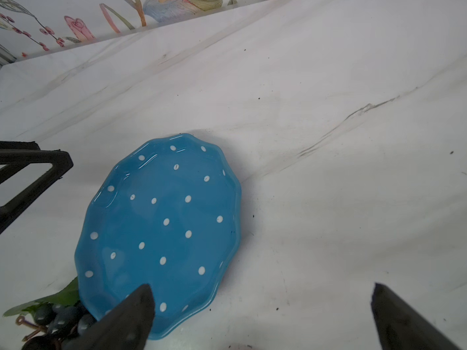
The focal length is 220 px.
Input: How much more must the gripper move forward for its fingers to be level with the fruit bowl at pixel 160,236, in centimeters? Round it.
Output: 13
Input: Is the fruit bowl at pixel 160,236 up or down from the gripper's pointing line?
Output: down
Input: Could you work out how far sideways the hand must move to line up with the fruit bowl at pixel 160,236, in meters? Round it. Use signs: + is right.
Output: -0.11
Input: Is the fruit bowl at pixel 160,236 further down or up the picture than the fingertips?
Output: up
